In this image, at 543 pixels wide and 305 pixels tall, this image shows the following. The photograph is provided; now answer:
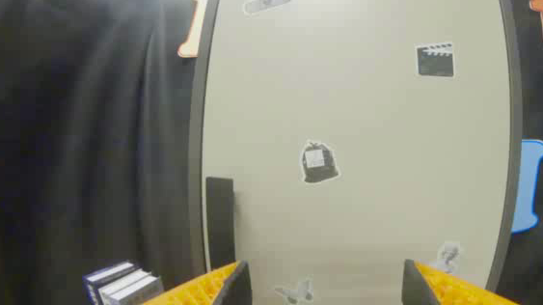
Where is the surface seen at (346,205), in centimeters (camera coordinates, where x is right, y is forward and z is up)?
(7.5, 31.1, -6.2)

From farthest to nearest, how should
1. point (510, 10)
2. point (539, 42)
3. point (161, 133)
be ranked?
point (161, 133)
point (539, 42)
point (510, 10)

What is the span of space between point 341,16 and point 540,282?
108.1cm

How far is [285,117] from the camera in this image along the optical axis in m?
0.324

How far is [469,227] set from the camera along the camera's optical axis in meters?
0.281

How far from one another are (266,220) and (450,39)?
0.302m

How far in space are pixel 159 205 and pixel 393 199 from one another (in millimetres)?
846

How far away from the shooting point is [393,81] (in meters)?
0.298

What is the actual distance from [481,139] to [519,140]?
0.051 m

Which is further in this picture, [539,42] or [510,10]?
[539,42]

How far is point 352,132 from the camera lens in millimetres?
309

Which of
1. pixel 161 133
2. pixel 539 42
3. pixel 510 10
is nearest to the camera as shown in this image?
pixel 510 10

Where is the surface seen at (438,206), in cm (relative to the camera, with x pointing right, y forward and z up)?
(16.9, 29.0, -6.6)

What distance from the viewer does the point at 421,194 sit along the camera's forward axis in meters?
0.294

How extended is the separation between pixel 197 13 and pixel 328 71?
0.900 metres

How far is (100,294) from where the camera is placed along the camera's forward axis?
1.770 ft

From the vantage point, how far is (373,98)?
0.994 feet

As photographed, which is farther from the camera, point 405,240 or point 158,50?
point 158,50

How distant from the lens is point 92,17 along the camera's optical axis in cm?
76.5

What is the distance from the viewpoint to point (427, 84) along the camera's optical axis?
0.289 meters

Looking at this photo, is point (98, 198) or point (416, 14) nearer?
point (416, 14)

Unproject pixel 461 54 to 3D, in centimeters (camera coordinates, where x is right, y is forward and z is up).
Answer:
(19.9, 27.9, 12.2)

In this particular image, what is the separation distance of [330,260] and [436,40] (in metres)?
0.297
